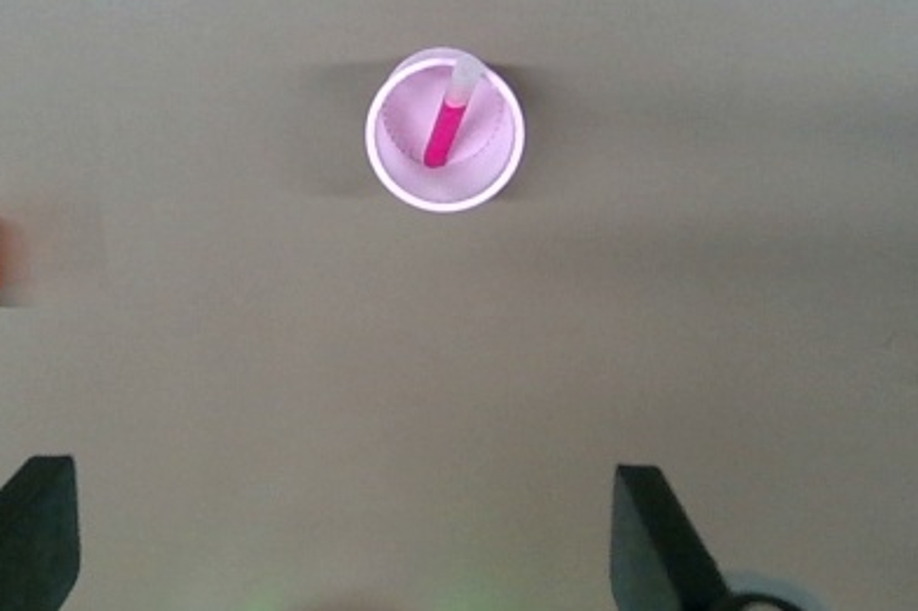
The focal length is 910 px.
Q1. In the end effector's frame, where vertically is the pink marker at x=467, y=78 compared with the gripper's line of pointing? [inches]
A1. up: 3.4

Q2. What's the remaining forward stroke to the pink marker at x=467, y=78? [inches]
A2. 13.7

Q3. can u tell if the pink marker at x=467, y=78 is left or right of gripper
A3. right

